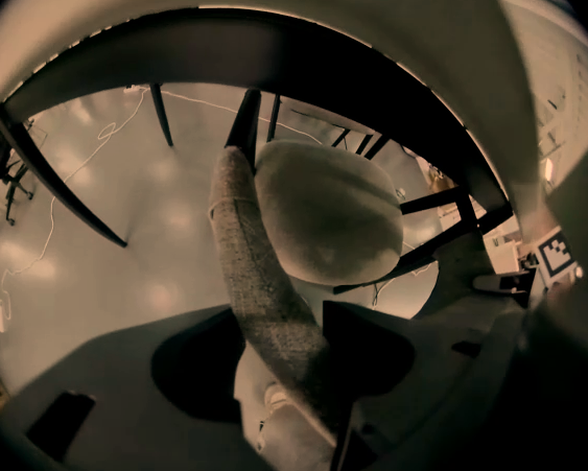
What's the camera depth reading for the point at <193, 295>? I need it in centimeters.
Roughly 57.2 cm.
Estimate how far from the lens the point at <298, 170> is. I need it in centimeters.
Roughly 33.3 cm.
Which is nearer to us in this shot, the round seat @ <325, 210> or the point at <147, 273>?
The round seat @ <325, 210>.
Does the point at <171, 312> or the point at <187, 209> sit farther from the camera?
The point at <187, 209>.
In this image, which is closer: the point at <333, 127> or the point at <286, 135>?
The point at <286, 135>.
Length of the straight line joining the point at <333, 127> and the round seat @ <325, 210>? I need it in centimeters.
Roughly 127.3 cm.
